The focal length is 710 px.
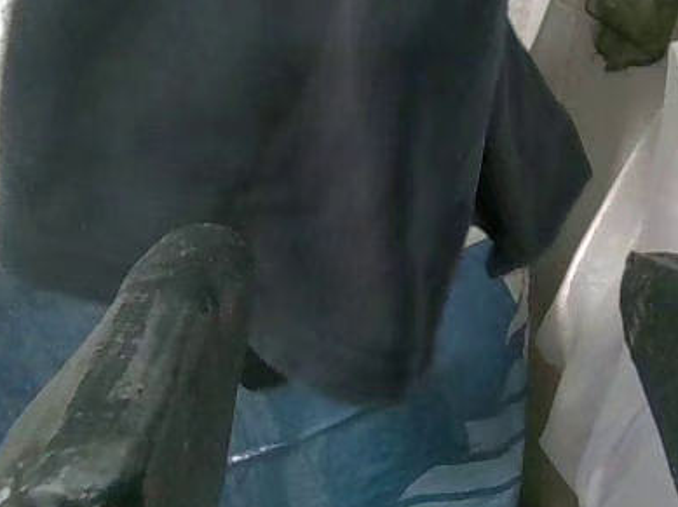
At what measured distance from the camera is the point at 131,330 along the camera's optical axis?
2.80 inches

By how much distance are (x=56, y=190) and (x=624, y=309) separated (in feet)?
0.51

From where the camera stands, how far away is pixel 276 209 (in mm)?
222

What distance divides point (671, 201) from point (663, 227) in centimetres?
2.5

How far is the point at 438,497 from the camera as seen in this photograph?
0.65 metres

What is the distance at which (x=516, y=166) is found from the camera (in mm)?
250

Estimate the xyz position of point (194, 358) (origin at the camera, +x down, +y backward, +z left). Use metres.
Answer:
(0.010, -0.071, 0.014)

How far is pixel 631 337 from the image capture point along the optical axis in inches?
3.91

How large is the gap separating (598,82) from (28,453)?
632 millimetres

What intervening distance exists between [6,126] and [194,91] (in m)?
0.05

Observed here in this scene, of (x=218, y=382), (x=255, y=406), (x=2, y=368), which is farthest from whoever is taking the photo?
(x=255, y=406)

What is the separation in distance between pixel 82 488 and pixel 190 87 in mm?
157

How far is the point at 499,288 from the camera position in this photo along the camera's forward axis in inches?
23.26

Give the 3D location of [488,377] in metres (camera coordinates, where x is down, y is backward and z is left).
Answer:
(0.106, -0.616, -0.130)

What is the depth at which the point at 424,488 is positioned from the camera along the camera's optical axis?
2.068 feet

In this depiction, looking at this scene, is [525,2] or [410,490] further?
[410,490]

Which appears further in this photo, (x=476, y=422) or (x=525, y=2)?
(x=476, y=422)

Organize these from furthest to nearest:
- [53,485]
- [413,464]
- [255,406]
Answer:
[413,464]
[255,406]
[53,485]

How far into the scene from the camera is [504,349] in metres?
0.62

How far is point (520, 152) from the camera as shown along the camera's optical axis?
0.830ft

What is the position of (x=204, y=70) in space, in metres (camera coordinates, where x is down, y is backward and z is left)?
(-0.052, -0.197, 0.038)

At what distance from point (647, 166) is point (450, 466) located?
0.31m

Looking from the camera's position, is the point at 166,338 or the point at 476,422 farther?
the point at 476,422
